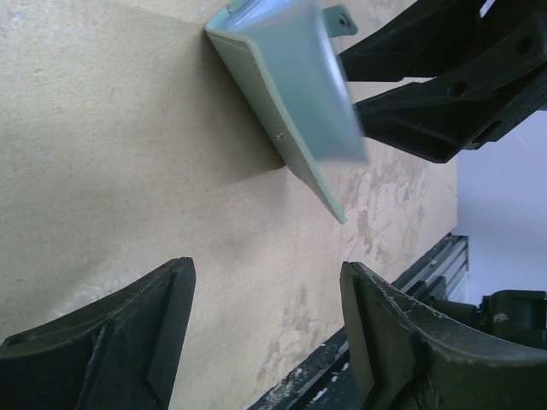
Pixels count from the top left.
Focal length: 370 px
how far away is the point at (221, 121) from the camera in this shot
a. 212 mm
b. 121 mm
a. 212 mm
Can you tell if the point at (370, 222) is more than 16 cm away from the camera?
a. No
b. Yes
b. Yes
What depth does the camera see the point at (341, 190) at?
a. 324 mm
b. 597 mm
a. 324 mm
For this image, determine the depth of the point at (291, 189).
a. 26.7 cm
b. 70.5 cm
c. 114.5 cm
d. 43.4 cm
a. 26.7 cm
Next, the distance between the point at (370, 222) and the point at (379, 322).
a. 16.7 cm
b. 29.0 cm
b. 29.0 cm
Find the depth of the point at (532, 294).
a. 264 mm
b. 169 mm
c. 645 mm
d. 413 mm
d. 413 mm
